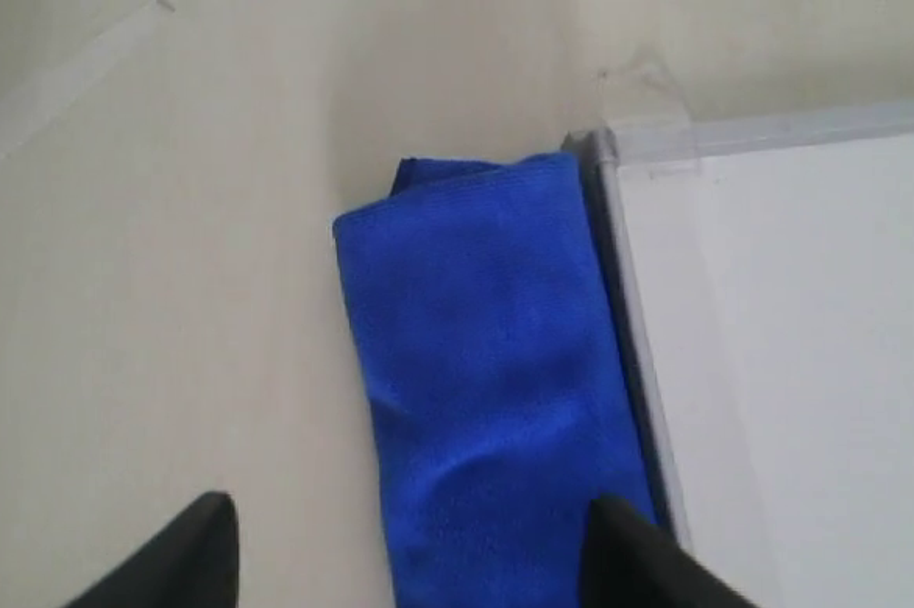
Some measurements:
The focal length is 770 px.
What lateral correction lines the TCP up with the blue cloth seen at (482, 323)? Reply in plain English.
Roughly 0.020 m to the right.
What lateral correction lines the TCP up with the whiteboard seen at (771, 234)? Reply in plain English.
Roughly 0.126 m to the right.
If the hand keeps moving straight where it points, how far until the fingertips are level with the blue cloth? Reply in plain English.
0.121 m from the fingertips.
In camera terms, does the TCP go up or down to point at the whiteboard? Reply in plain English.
Head up to aim at the whiteboard.
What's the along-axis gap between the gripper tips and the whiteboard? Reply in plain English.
About 0.169 m, forward only.
